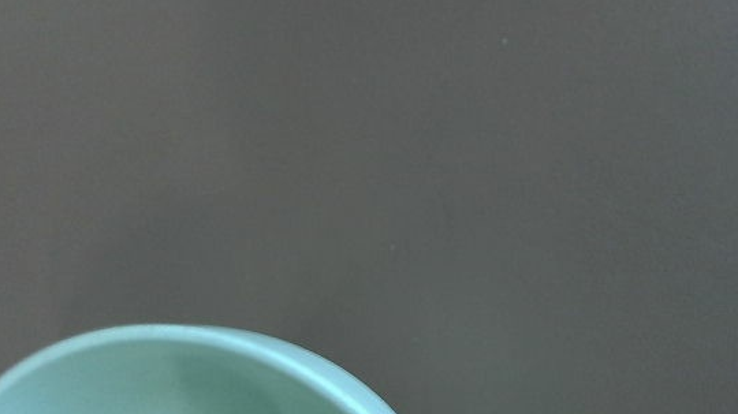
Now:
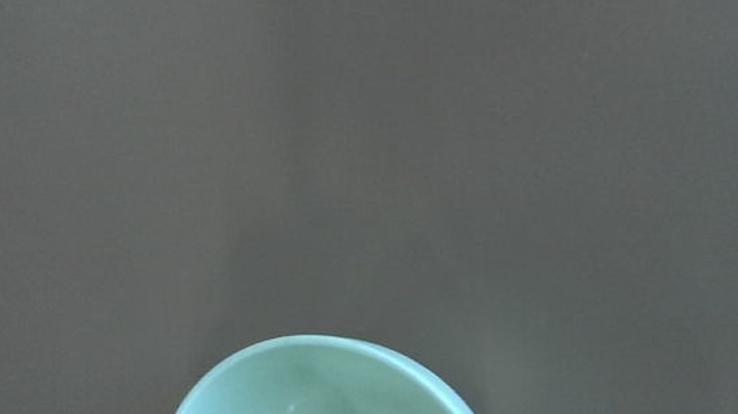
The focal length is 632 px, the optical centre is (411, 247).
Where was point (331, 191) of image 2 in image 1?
[202, 189]
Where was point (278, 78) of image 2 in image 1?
[136, 41]
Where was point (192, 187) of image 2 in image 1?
[34, 179]
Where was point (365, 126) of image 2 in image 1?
[244, 106]
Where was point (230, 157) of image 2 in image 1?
[79, 142]
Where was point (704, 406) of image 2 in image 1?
out of view
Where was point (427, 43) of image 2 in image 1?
[321, 0]
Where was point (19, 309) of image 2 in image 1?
out of view
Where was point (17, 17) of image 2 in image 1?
out of view
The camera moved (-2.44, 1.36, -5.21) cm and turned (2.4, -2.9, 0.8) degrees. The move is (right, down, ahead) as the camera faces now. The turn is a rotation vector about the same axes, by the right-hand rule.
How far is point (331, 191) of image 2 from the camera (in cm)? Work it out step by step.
In image 1: (202, 189)
Lens distortion: small
Corrected for the turn = (202, 189) rotated by (-2.4, 2.9, -0.8) degrees = (237, 219)
Shift in x = 237 - 331 = -94 px
Pixels from centre = 237 - 411 = -174 px
Depth = (focal length * move right - pixels from centre * move ahead) / shift = (632 * (-2.44) - (-174) * (-5.21)) / (-94) = (-1542.08 - 906.54) / (-94) = -2448.62 / (-94) = 26.0 cm
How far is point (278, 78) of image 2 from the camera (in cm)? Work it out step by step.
In image 1: (136, 41)
Lens distortion: small
Corrected for the turn = (136, 41) rotated by (-2.4, 2.9, -0.8) degrees = (174, 77)
Shift in x = 174 - 278 = -104 px
Pixels from centre = 174 - 411 = -237 px
Depth = (focal length * move right - pixels from centre * move ahead) / shift = (632 * (-2.44) - (-237) * (-5.21)) / (-104) = (-1542.08 - 1234.77) / (-104) = -2776.85 / (-104) = 26.7 cm
